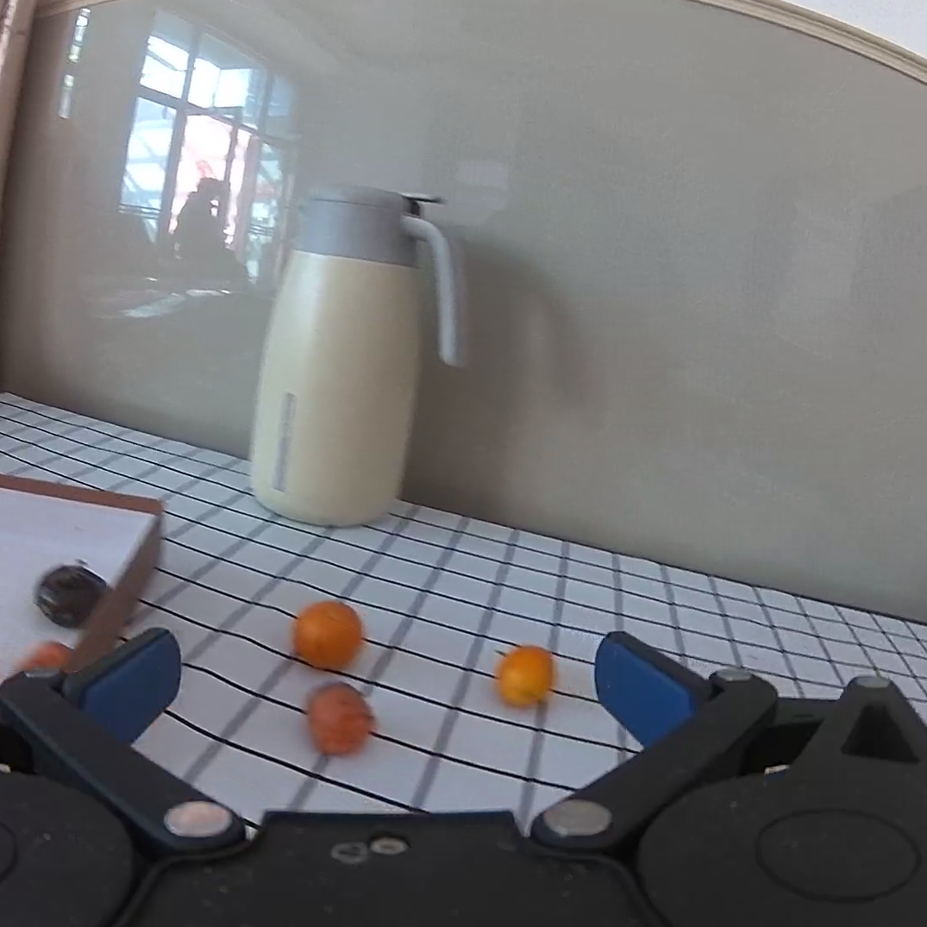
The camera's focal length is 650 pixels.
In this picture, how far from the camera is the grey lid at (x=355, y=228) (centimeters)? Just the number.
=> 46.5
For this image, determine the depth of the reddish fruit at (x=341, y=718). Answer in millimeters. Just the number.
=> 275
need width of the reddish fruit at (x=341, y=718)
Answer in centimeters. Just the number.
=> 3.2
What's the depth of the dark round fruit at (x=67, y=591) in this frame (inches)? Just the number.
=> 12.8
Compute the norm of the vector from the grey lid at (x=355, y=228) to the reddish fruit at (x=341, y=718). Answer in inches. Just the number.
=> 14.0
